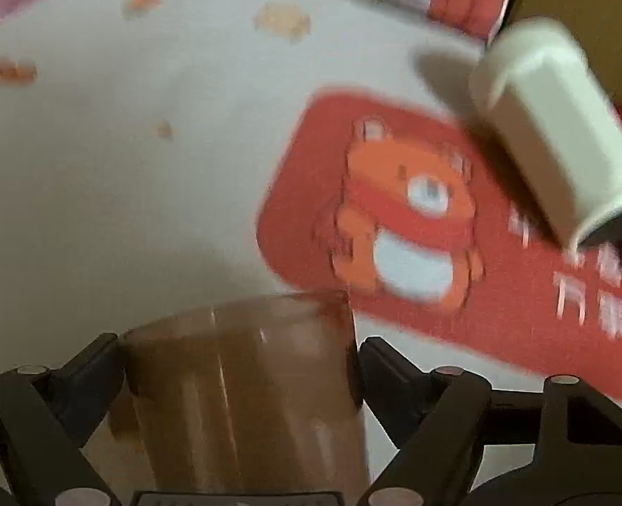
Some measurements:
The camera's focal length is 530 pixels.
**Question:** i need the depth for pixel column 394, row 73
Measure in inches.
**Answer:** Pixel column 394, row 73 sits about 15.3 in away.

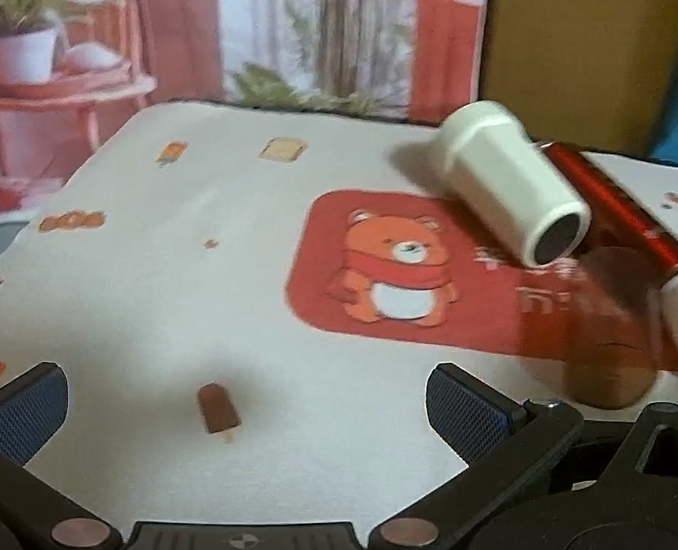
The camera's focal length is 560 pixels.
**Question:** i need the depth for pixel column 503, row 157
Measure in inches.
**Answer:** Pixel column 503, row 157 sits about 17.0 in away.

